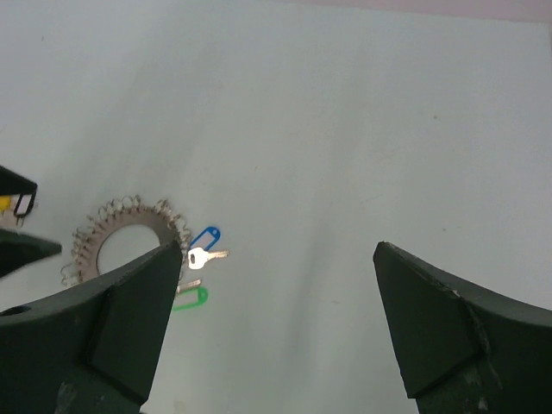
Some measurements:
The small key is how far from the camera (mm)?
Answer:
About 431 mm
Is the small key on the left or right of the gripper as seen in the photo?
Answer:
Left
